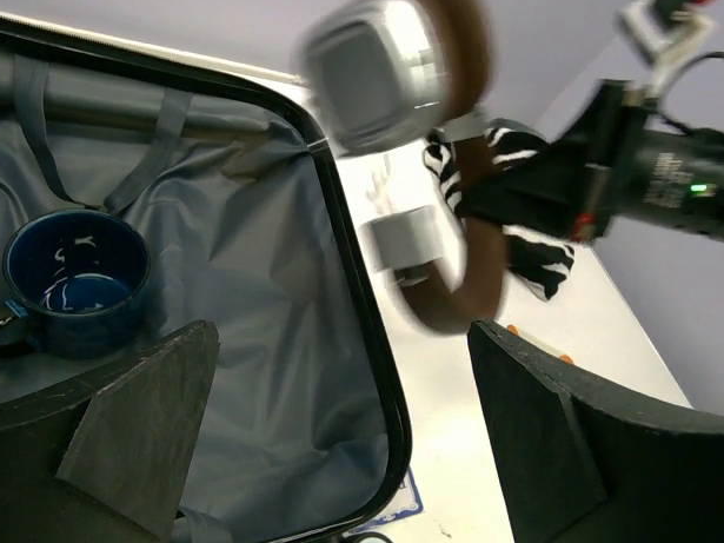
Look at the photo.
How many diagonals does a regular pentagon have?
A regular pentagon has five diagonals.
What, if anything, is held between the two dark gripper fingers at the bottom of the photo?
Nothing is held between them; the gripper is open and empty.
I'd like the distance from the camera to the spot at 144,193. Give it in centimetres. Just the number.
43.6
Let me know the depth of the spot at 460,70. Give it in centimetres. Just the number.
22.6
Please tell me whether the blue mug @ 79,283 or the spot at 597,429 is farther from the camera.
blue mug @ 79,283
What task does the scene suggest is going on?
Robot arms seem to be packing items into, or unpacking them from, an open suitcase or similar lined case.
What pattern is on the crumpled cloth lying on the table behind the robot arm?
It has black and white stripes.
